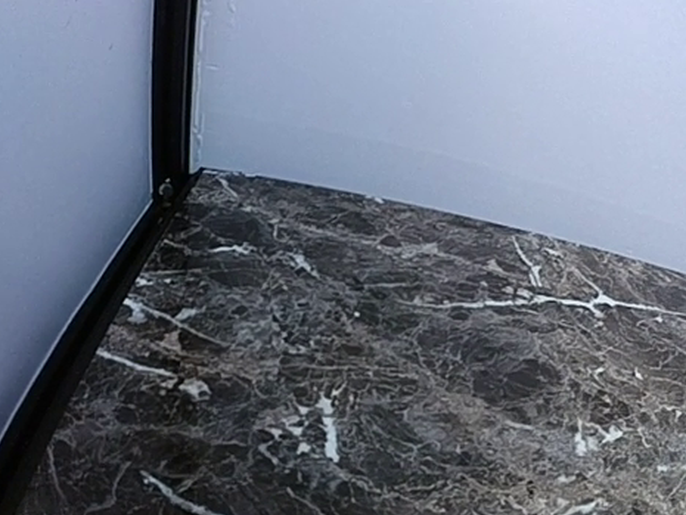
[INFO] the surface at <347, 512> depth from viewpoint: 0.205 metres.
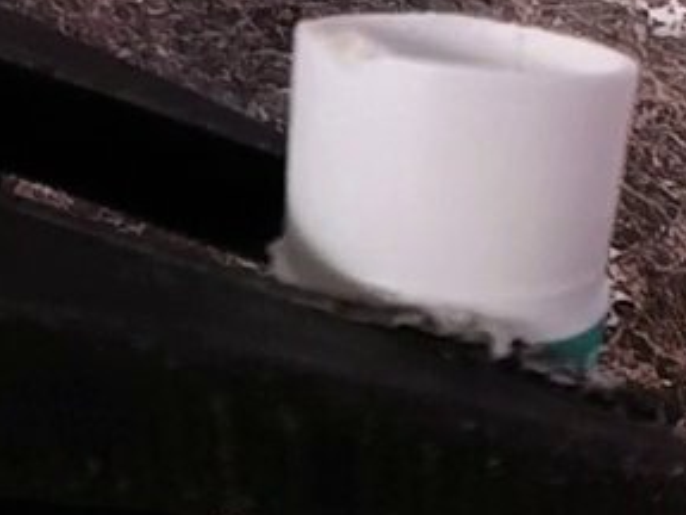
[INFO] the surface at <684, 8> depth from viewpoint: 0.383 metres.
